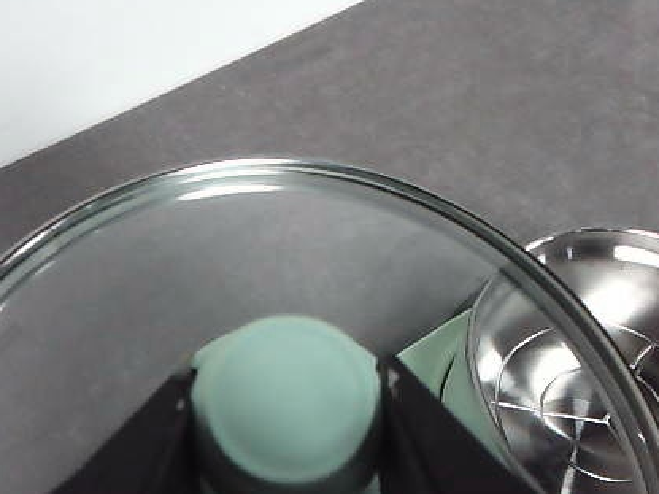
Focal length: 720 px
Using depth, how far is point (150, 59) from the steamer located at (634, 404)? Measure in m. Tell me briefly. Between point (150, 59) and the steamer located at (634, 404), the distance is 0.498 m.
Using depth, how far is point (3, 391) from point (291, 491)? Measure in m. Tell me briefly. Between point (3, 391) and point (291, 491), the distance is 0.090 m.
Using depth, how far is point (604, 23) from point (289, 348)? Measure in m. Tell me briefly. Between point (604, 23) and point (289, 348), the distance is 0.655 m.
